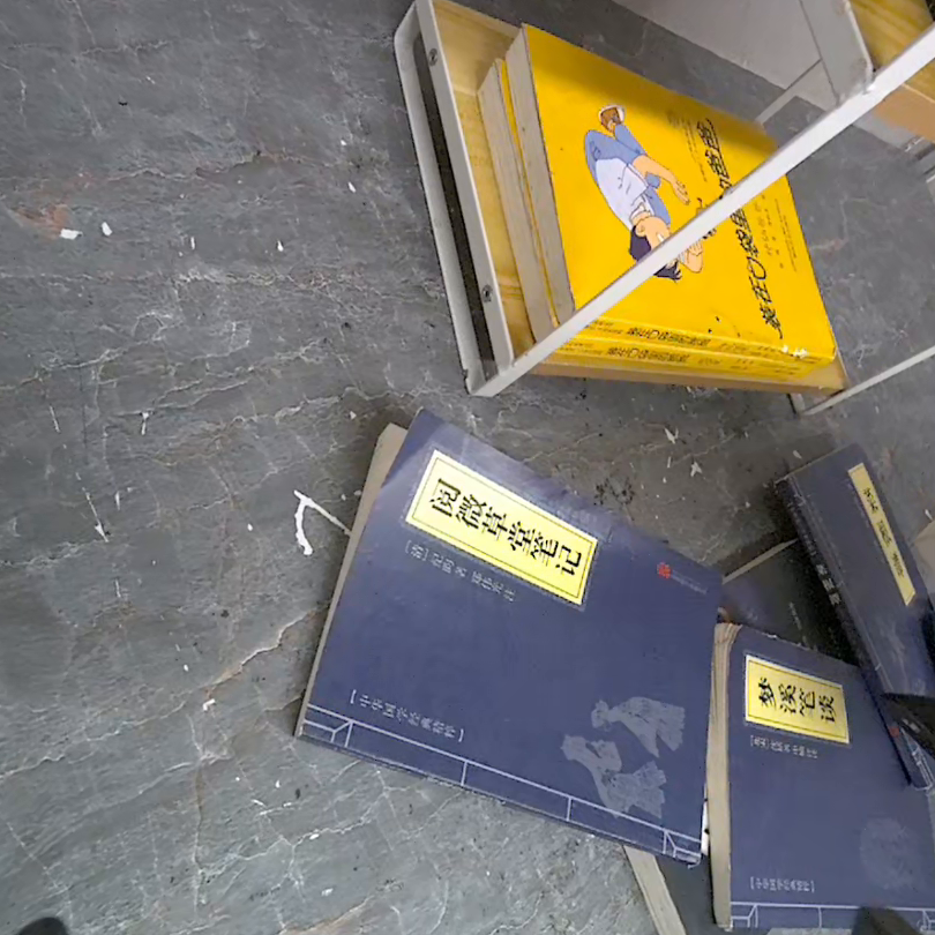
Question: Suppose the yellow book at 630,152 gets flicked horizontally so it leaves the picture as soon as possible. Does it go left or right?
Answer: Right.

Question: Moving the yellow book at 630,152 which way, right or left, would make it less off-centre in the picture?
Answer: Left.

